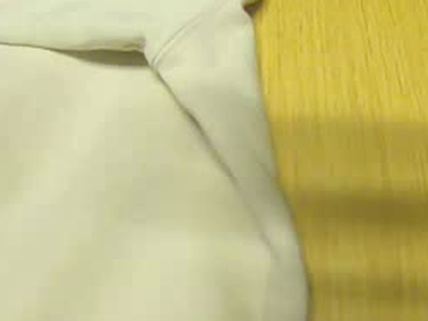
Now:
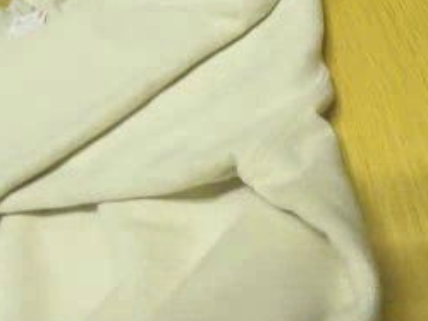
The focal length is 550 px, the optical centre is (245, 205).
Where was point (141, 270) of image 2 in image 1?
[4, 126]
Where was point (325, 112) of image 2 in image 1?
[249, 5]
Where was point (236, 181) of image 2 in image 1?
[139, 57]
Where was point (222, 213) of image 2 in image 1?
[112, 80]
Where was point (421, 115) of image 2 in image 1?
[345, 35]
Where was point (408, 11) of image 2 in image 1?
out of view
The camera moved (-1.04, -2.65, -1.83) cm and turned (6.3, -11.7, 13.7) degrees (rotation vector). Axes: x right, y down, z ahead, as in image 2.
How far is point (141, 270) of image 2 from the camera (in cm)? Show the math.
Same point in image 1: (4, 126)
Lens distortion: too large to triangulate
Estimated depth: about 23.8 cm
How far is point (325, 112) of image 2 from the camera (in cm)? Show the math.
Same point in image 1: (249, 5)
Lens distortion: too large to triangulate
Estimated depth: about 26.9 cm
